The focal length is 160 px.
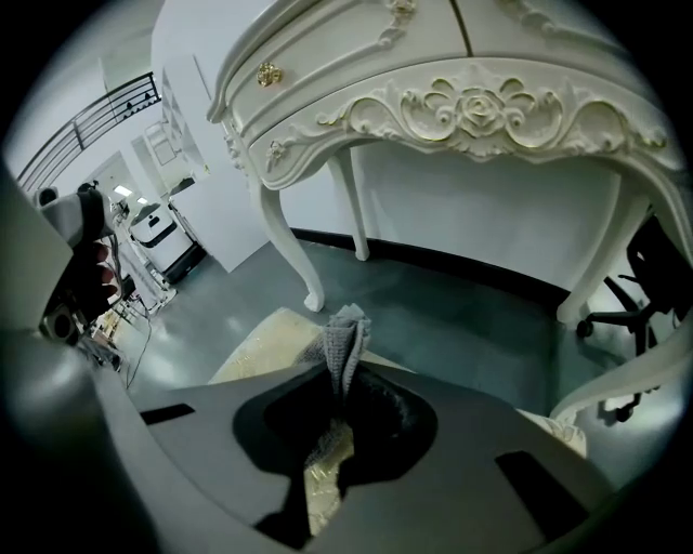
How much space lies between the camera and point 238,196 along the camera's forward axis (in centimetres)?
112.9

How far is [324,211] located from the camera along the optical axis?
904mm

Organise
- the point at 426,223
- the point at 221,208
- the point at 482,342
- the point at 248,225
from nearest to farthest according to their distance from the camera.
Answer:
the point at 482,342
the point at 426,223
the point at 221,208
the point at 248,225

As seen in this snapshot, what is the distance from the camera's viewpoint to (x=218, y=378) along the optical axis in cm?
13.3

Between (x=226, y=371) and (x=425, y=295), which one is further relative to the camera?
(x=425, y=295)

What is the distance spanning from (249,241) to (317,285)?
1078 mm

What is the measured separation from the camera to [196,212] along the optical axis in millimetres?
929

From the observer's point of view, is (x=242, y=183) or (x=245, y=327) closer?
(x=245, y=327)

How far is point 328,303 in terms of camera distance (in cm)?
76.8

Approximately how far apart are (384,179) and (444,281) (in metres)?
0.491

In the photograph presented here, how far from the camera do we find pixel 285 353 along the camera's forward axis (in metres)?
0.132

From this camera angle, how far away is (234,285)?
1.145 metres

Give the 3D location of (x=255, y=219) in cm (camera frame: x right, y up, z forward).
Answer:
(-77.7, 53.4, 129.8)

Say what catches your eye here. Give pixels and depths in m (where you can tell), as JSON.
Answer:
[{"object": "cloth", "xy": [344, 338]}, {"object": "seat", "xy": [266, 335], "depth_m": 0.153}]

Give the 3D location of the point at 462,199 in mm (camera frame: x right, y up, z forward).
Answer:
(396, 262, 434)

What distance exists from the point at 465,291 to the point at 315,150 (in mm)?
700

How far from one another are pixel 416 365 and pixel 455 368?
0.127 meters

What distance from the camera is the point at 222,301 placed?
1.052 meters
